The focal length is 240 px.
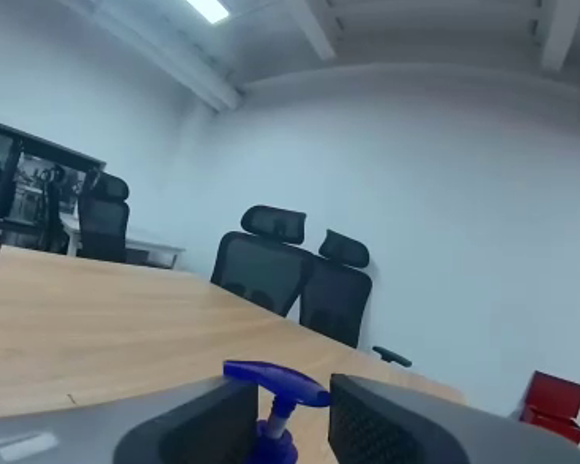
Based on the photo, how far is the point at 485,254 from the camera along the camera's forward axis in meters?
0.924

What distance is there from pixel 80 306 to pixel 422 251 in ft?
4.195

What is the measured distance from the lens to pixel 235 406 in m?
0.082

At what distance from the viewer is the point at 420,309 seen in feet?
3.348

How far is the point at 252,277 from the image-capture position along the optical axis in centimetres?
99.2

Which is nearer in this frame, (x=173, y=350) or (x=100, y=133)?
(x=173, y=350)

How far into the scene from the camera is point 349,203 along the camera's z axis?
4.412ft

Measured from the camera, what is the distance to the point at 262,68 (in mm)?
1982

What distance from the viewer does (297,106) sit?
5.719ft

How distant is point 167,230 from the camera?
218.9 centimetres

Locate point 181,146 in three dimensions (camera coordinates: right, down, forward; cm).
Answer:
(-109.7, -89.0, 231.8)

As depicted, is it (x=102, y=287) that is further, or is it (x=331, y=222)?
(x=331, y=222)

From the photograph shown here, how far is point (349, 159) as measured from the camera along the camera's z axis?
4.628ft

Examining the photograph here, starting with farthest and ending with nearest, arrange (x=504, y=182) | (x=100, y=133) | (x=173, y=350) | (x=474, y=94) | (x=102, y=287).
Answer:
1. (x=100, y=133)
2. (x=474, y=94)
3. (x=504, y=182)
4. (x=102, y=287)
5. (x=173, y=350)

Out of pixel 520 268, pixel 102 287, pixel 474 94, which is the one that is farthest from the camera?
pixel 474 94

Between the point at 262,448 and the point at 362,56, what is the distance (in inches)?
78.77

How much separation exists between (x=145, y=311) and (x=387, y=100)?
5.366ft

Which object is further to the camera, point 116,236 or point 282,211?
point 116,236

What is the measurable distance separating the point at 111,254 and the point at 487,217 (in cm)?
197.0

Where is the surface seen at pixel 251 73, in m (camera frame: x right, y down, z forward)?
(-0.359, -1.465, 2.045)

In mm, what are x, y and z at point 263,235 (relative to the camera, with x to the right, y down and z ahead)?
(-116, 13, 1065)

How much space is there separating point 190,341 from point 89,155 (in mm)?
2241

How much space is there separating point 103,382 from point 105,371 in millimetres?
24
